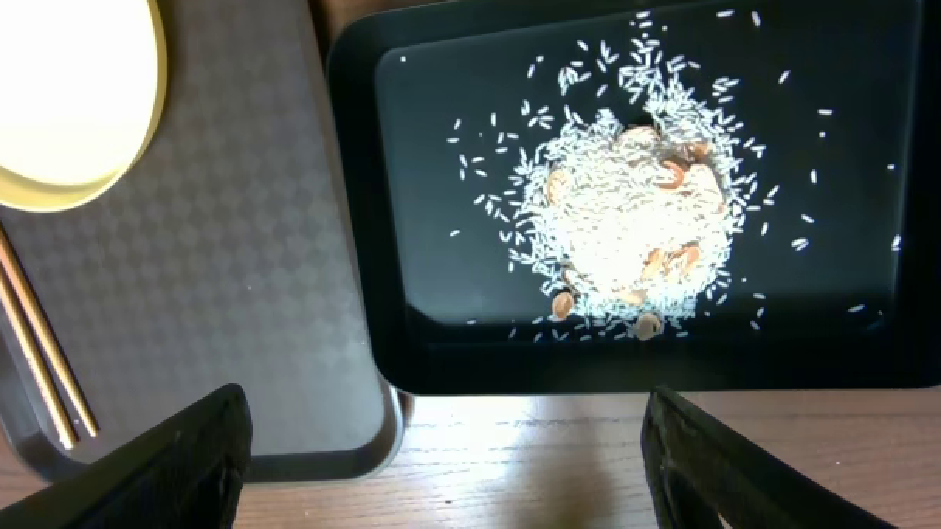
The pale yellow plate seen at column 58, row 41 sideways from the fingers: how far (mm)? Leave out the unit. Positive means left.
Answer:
218
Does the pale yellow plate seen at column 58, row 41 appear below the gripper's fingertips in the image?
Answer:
no
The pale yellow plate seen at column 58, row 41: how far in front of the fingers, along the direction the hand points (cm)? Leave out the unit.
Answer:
23.1
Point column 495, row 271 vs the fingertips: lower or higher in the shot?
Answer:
higher
